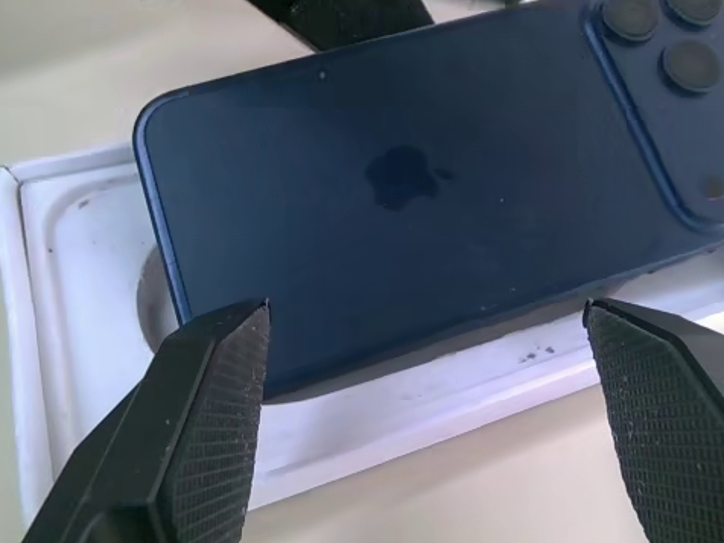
- Tell me how far into the scene the surface at (263, 277) sits, measured from the camera.
- About 132 millimetres
- For this image, is the surface at (425, 403) less than 200 millimetres away from the camera? Return a boolean.
- True
- Depth to the surface at (525, 183), please.
- About 140 millimetres
